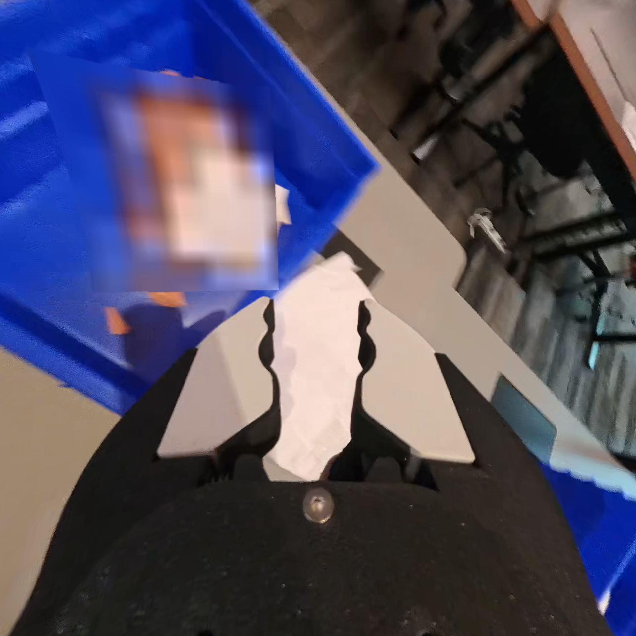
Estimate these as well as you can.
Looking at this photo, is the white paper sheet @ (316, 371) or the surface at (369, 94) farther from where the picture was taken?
The surface at (369, 94) is the farther one.
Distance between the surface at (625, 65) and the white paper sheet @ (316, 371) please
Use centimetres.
Straight line: 175.6 centimetres.
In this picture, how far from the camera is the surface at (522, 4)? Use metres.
It's 0.867 metres away.
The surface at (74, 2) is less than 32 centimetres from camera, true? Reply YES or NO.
YES
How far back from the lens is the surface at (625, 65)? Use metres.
1.040 metres, roughly.
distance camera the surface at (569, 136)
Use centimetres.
I'd estimate 133.2 centimetres.
